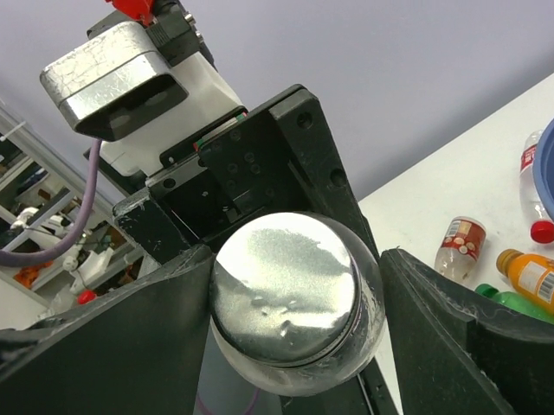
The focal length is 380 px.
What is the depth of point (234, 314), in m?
0.127
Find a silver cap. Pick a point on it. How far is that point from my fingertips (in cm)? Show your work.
Where the fingertips would meet: at (298, 253), depth ~ 14.9 cm
Silver cap: at (285, 272), depth ~ 13.0 cm
Ahead = object depth - fingertip depth = 13.0 - 14.9 = -1.9 cm
Right of the fingertips ~ -0.4 cm
Down from the fingertips ~ 0.4 cm
Distance = sqrt(ahead**2 + right**2 + down**2) = sqrt((-1.9)**2 + (-0.4)**2 + 0.4**2) = 2.0 cm
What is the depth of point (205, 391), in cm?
71.5
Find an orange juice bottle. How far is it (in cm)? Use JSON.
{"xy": [547, 281], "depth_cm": 44.3}
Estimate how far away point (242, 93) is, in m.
0.746
